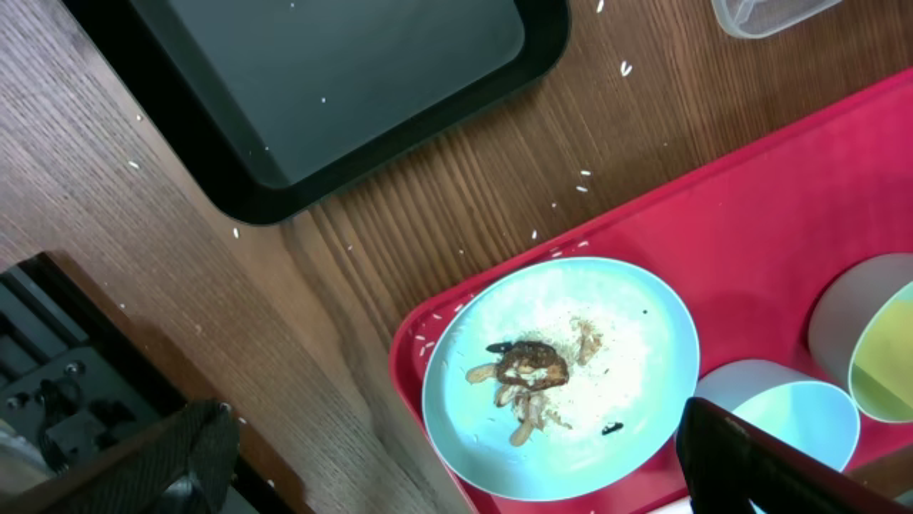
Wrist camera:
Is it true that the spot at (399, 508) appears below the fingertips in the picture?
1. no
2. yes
2. yes
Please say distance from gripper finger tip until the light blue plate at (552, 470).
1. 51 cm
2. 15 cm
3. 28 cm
3. 28 cm
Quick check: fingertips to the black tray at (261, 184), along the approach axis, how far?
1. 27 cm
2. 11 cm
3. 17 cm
3. 17 cm
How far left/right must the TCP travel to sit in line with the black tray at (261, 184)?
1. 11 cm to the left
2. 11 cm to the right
1. 11 cm to the left
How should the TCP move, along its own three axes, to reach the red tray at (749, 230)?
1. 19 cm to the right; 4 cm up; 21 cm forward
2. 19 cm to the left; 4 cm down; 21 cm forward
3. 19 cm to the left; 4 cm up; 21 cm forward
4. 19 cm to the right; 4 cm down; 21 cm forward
4. 19 cm to the right; 4 cm down; 21 cm forward
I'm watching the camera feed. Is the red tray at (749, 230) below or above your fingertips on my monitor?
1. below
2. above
2. above
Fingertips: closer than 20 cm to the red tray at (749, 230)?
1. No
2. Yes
1. No
